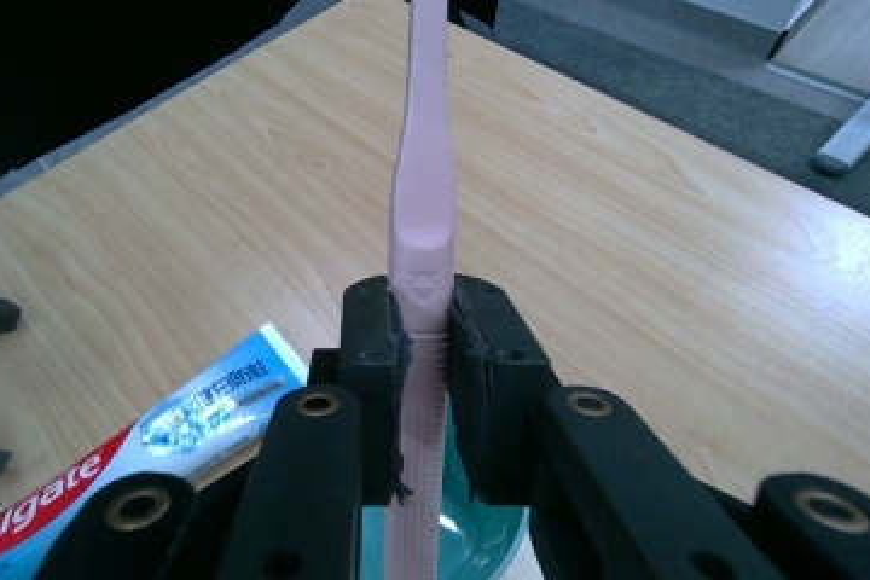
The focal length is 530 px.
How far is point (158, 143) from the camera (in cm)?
42.4
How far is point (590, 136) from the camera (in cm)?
38.3
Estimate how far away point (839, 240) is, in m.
0.316
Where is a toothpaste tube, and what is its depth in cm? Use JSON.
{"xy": [209, 419], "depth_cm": 26.9}
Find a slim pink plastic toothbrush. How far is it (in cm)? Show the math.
Location: (421, 223)
Edges: (392, 289), (450, 291)
Span in pixels = √((450 - 392)² + (291 - 289)²) = 58 px
True span ≈ 1.0 cm
Distance = focal length · true span / span in pixels = 530 · 1.0 / 58 = 9.1 cm
